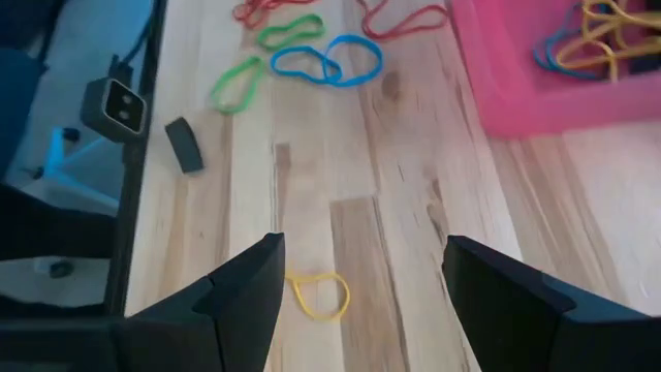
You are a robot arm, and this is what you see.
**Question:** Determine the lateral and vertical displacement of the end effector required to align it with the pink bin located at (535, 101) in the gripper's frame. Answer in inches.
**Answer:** 4.4 inches to the right, then 1.3 inches up

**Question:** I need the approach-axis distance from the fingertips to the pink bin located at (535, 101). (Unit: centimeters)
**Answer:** Approximately 11.4 centimeters

